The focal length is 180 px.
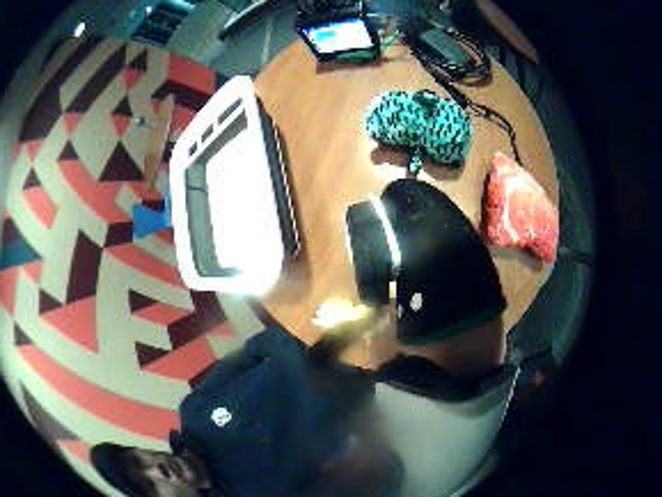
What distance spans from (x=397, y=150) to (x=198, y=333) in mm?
1716

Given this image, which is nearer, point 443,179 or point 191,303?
point 443,179

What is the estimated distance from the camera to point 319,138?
0.281 meters

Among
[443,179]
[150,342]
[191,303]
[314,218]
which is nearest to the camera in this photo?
[443,179]

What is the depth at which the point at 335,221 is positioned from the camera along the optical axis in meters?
0.297

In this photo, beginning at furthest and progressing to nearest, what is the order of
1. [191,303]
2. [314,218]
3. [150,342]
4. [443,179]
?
[191,303] > [150,342] > [314,218] > [443,179]

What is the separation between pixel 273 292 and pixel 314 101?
0.405 m

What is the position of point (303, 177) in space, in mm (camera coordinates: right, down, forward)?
(-47, -129, 304)

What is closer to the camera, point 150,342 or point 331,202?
point 331,202

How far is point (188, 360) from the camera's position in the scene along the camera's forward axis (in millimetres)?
884

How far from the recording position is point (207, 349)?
3.497 feet

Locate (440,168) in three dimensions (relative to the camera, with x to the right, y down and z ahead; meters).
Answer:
(0.163, -0.110, 0.224)

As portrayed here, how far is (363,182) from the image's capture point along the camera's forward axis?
269 mm

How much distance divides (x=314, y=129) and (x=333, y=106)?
54 millimetres

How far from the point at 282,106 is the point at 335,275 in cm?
36.0

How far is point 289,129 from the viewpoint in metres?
0.297

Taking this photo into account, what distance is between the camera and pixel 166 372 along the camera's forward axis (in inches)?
27.48

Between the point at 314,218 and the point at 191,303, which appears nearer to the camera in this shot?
the point at 314,218

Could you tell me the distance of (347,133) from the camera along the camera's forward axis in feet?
0.863

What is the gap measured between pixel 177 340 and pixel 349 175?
1614 millimetres

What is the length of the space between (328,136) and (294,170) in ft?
0.293

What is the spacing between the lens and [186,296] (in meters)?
1.364

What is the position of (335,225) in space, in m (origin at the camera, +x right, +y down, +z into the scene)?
(0.008, -0.038, 0.299)
